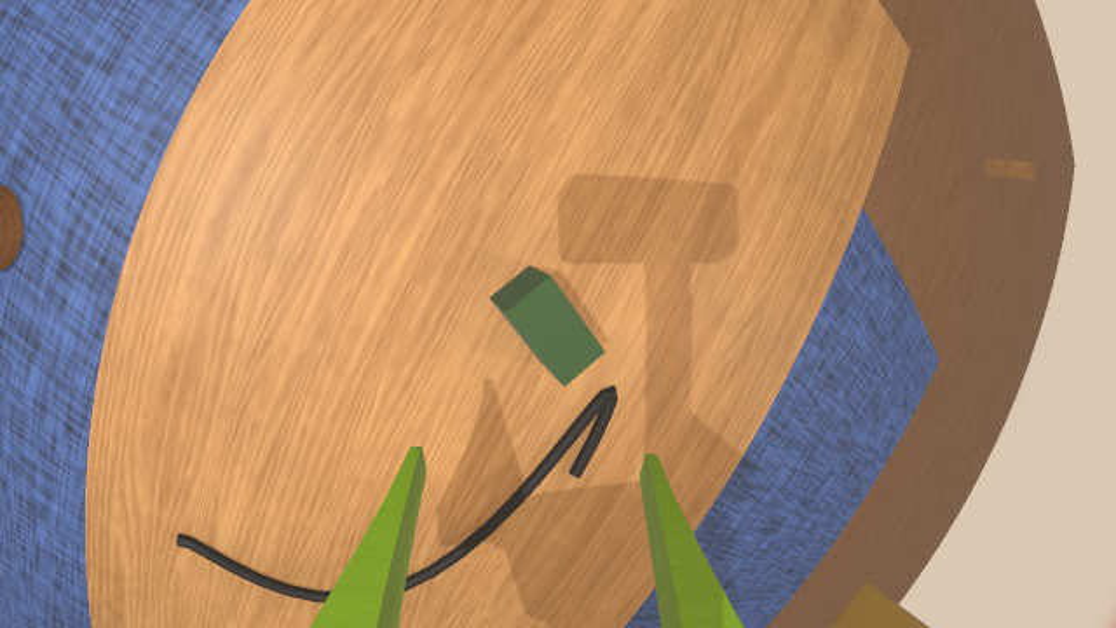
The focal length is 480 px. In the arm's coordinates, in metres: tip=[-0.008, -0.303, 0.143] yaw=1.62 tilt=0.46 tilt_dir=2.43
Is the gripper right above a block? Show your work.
Block: pixel (548, 323)
Going straight down, the gripper lands at: (471, 359)
Error right in the picture ≈ 0.025 m
Error up in the picture ≈ 0.023 m
Picture right, in the arm's axes = (cos(yaw), sin(yaw)) = (cos(1.62), sin(1.62)) = (-0.049, 0.999)
Picture up, in the arm's axes = (-sin(yaw), cos(yaw)) = (-0.999, -0.049)
Move = error right * picture right + error up * picture up = 0.025 * (-0.049, 0.999) + 0.023 * (-0.999, -0.049) = (-0.024, 0.024) m
Target = tip + move = (-0.008, -0.303) + (-0.024, 0.024) = (-0.032, -0.279) m
Length of the move = sqrt((-0.024)^2 + 0.024^2) = 0.034 m
Lined up (within 0.02 m)? 0.034 >= 0.02, so no
